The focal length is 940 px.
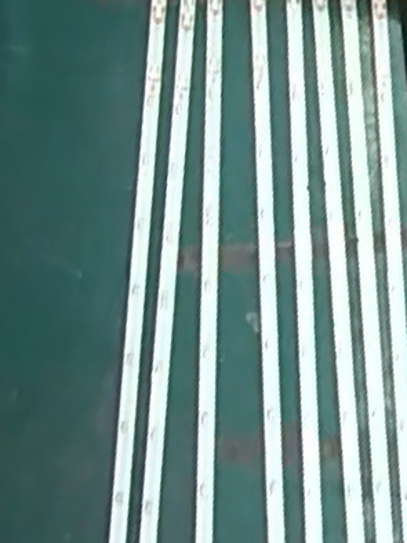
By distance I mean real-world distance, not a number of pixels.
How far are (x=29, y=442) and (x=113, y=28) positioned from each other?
16.5 cm

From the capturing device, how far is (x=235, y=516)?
361 mm

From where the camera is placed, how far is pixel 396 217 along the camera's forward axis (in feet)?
1.231

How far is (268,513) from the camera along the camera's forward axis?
361 mm

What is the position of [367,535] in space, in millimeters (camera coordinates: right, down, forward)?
(59, 95, 366)

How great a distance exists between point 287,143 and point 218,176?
0.031 metres

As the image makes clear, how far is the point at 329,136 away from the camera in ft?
1.237

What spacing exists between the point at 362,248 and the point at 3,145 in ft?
0.479

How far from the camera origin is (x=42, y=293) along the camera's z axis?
363 millimetres

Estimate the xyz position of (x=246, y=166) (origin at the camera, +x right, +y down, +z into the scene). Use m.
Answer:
(0.017, -0.042, 0.375)

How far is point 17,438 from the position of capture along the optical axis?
36.1 cm

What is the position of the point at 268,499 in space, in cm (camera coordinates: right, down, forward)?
(2.3, 8.2, 36.1)

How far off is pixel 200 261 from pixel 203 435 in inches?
2.54

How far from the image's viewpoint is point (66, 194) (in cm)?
36.6

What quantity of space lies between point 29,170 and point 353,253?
0.131m

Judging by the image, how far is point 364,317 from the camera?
14.63 inches

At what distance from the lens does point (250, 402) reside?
0.366 metres

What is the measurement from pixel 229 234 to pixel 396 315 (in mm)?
70
